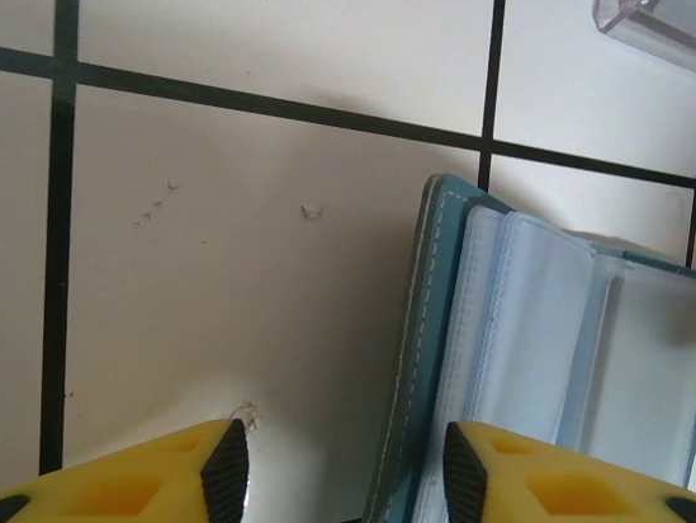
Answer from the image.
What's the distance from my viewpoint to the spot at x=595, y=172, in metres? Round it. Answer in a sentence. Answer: Measured from the camera, the spot at x=595, y=172 is 0.15 metres away.
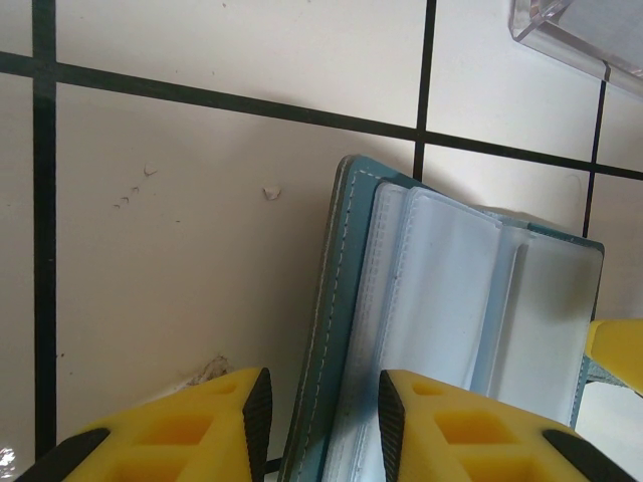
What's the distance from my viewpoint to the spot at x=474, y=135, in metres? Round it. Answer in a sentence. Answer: Measured from the camera, the spot at x=474, y=135 is 0.14 metres away.
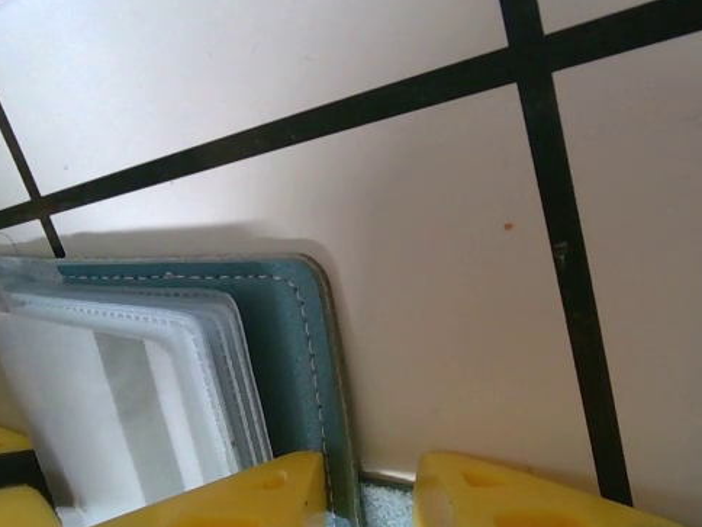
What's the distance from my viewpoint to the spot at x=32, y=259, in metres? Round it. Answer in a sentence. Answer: Measured from the camera, the spot at x=32, y=259 is 0.12 metres away.
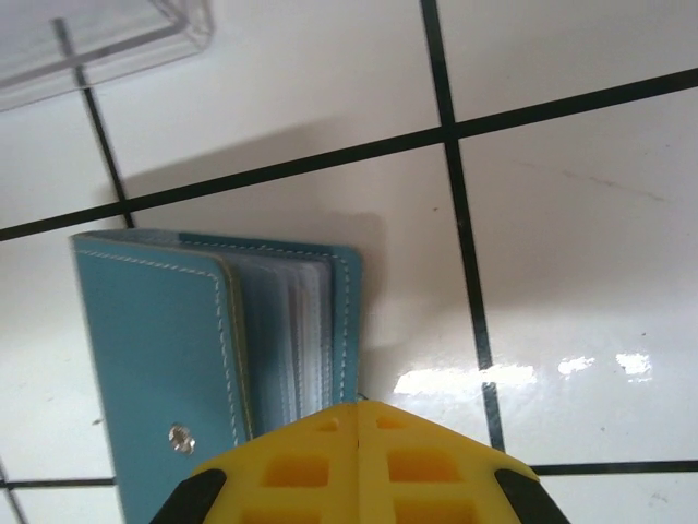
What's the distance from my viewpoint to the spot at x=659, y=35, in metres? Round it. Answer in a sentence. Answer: Measured from the camera, the spot at x=659, y=35 is 0.09 metres away.
